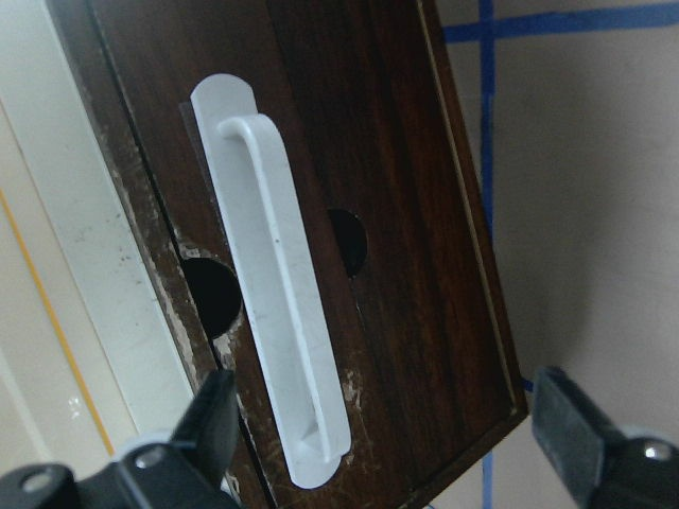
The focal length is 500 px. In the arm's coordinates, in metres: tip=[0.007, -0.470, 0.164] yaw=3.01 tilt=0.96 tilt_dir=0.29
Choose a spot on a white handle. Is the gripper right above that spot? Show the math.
White handle: at (244, 147)
Spot straight below the gripper: (647, 217)
Offset right in the picture ≈ -0.113 m
Offset up in the picture ≈ 0.041 m
Picture right, in the arm's axes = (cos(yaw), sin(yaw)) = (cos(3.01), sin(3.01)) = (-0.991, 0.131)
Picture up, in the arm's axes = (-sin(yaw), cos(yaw)) = (-0.131, -0.991)
Move = offset right · picture right + offset up · picture up = -0.113 · (-0.991, 0.131) + 0.041 · (-0.131, -0.991) = (0.107, -0.055) m
New position = tip + move = (0.007, -0.470) + (0.107, -0.055) = (0.114, -0.525) m
Length of the move = √(0.107² + (-0.055)²) = 0.120 m
Lined up (within 0.02 m)? 0.120 ≥ 0.02, so no
